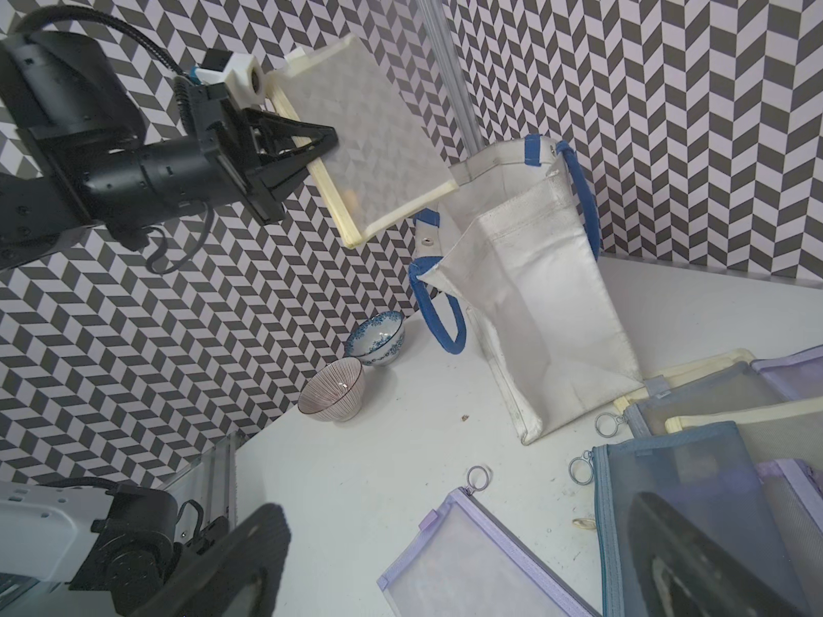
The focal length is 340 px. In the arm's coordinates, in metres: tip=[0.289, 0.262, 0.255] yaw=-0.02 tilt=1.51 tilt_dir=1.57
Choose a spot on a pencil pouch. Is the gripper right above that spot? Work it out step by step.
Pencil pouch: pixel (371, 127)
Going straight down, the gripper lands: below the image
Gap right in the image ≈ -0.033 m
Gap up in the image ≈ 0.309 m
Image right, in the arm's axes = (cos(yaw), sin(yaw)) = (cos(-0.02), sin(-0.02)) = (1.000, -0.020)
Image up, in the arm's axes = (-sin(yaw), cos(yaw)) = (0.020, 1.000)
Move = gap right × image right + gap up × image up = -0.033 × (1.000, -0.020) + 0.309 × (0.020, 1.000) = (-0.027, 0.310) m
New position = tip + move = (0.289, 0.262) + (-0.027, 0.310) = (0.262, 0.572) m
Distance to move = √((-0.027)² + 0.310²) = 0.311 m
Lined up (within 0.02 m)? 0.311 ≥ 0.02, so no
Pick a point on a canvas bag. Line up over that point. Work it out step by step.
Canvas bag: pixel (530, 298)
Going straight down, the gripper lands: below the image
Gap right in the image ≈ 0.061 m
Gap up in the image ≈ 0.234 m
Image right, in the arm's axes = (cos(yaw), sin(yaw)) = (cos(-0.02), sin(-0.02)) = (1.000, -0.020)
Image up, in the arm's axes = (-sin(yaw), cos(yaw)) = (0.020, 1.000)
Move = gap right × image right + gap up × image up = 0.061 × (1.000, -0.020) + 0.234 × (0.020, 1.000) = (0.066, 0.233) m
New position = tip + move = (0.289, 0.262) + (0.066, 0.233) = (0.355, 0.495) m
Distance to move = √(0.066² + 0.233²) = 0.242 m
Lined up to begin with (within 0.02 m)? 0.242 ≥ 0.02, so no
